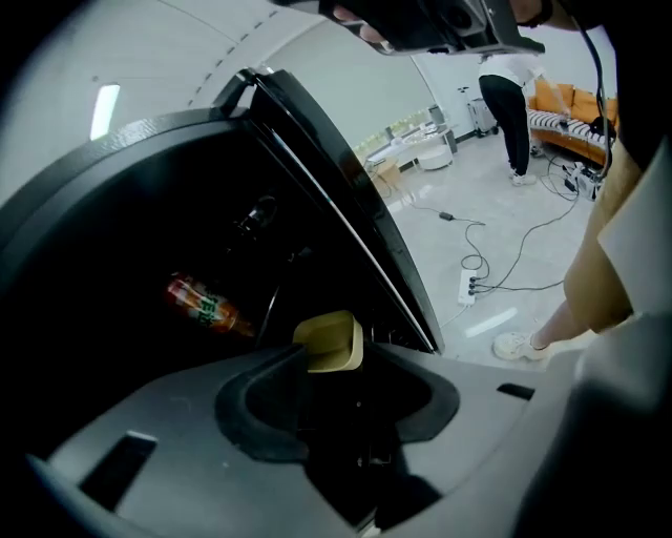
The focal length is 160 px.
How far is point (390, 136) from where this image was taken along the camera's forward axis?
258.4 centimetres

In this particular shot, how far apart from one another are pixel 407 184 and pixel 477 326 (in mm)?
2339

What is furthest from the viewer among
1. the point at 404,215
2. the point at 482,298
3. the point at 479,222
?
the point at 404,215

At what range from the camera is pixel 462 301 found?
2.920 ft

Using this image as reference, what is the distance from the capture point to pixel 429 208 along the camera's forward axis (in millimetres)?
1646

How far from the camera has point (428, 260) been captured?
1.268 m

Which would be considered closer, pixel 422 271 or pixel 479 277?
pixel 479 277

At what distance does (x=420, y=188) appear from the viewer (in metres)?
2.002

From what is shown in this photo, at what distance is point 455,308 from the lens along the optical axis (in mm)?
899

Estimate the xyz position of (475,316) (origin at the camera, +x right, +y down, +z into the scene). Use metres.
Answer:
(0.868, 0.301, 0.781)

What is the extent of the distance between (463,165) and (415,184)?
31.37 inches

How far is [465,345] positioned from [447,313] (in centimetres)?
24.0

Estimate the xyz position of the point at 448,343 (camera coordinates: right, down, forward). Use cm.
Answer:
(69.2, 45.8, 80.1)

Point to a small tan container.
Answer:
(330, 340)

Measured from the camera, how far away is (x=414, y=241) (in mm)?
1507

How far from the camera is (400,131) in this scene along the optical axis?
2.514 m

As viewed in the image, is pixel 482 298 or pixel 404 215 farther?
pixel 404 215

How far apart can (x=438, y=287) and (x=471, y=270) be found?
28.4 cm
